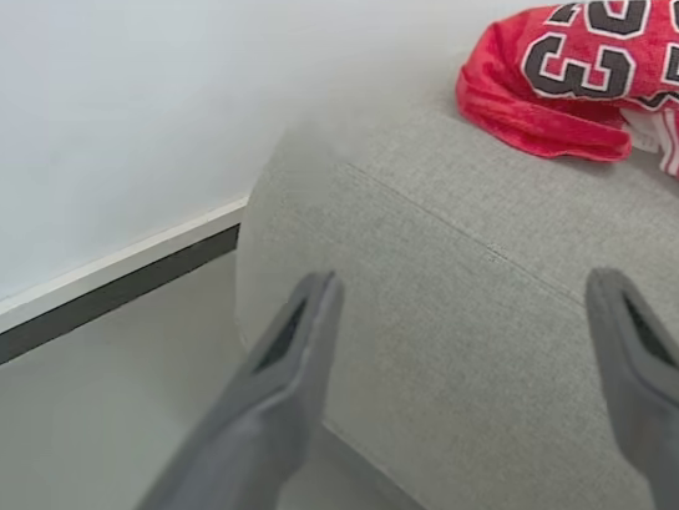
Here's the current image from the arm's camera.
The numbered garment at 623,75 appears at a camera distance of 38 cm.
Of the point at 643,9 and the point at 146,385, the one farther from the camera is the point at 146,385.
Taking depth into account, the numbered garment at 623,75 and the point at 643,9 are 4 cm apart.
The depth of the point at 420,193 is 41 cm.
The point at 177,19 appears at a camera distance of 61 cm.
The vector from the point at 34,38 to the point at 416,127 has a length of 32 cm.
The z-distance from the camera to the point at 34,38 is 53 cm.
